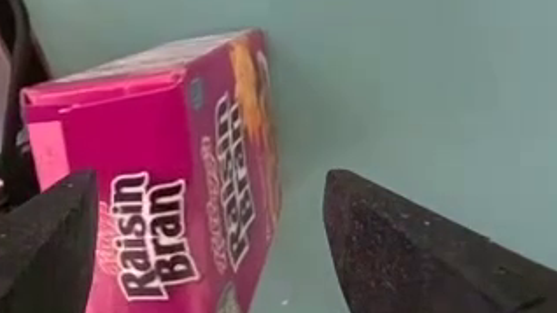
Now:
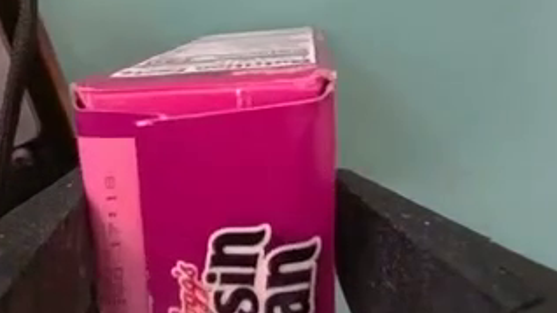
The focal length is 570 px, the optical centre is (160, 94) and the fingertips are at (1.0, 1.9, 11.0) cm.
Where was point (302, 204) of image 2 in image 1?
[172, 159]
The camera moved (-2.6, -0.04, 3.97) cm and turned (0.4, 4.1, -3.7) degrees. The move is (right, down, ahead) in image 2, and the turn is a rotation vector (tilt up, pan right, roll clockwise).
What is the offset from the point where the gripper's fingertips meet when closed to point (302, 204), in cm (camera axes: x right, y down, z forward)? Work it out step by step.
Same point in image 1: (172, 159)
Lens distortion: small
Corrected for the turn = (172, 159) rotated by (-0.4, -4.1, 3.7) degrees = (127, 162)
Disparity in x = 127 - 302 = -175 px
Pixels from centre = 127 - 160 = -33 px
Depth = (focal length * move right - pixels from centre * move ahead) / disparity = (570 * (-2.6) - (-33) * 3.97) / (-175) = (-1482 - (-131.01)) / (-175) = -1350.99 / (-175) = 7.7 cm
Right of the camera = (x - centre x) * depth / focal length = (302 - 160) * 7.7 / 570 = 1.9 cm
Down from the camera = (y - centre y) * depth / focal length = (204 - 94) * 7.7 / 570 = 1.5 cm
From the fingertips = (right, down, depth) - fingertips = (1.9, 1.5, 7.7) - (1.0, 1.9, 11.0) = (0.9, -0.4, -3.3) cm
Is that point where the fingertips would close? maybe
